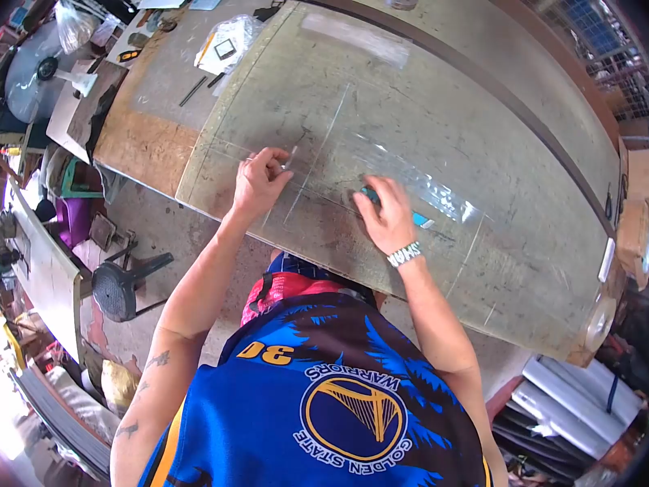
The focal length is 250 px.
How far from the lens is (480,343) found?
4.758 feet

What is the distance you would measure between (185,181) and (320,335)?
0.41m

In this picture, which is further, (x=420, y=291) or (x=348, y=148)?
(x=348, y=148)

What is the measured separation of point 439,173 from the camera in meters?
0.47

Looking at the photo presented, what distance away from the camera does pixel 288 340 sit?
30.6 centimetres

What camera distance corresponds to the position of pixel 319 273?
64.6cm

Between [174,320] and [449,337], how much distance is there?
1.358 feet

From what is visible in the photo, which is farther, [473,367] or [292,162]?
[292,162]

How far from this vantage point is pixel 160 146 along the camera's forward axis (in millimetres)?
456

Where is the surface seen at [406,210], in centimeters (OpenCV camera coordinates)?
(13.2, -5.3, 38.5)

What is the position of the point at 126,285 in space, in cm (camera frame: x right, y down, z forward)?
(-96.5, 21.1, 92.5)

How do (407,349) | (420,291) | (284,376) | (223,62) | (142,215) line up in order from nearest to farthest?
(284,376), (407,349), (420,291), (223,62), (142,215)

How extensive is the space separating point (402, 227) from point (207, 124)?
0.43 m

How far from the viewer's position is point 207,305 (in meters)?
0.34

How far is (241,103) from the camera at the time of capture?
43.2 cm

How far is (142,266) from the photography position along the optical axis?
1320 millimetres

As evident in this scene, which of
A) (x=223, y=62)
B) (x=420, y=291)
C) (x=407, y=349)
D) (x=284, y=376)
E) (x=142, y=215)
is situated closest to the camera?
(x=284, y=376)

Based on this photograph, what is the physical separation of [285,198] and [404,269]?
25.5 cm

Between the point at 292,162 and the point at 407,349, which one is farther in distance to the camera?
the point at 292,162

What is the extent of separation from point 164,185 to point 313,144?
348 millimetres

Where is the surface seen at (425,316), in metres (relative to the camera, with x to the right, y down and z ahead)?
(0.161, 0.115, 0.363)

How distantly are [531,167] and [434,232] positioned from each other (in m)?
0.37

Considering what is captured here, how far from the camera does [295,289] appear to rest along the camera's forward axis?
0.54 metres
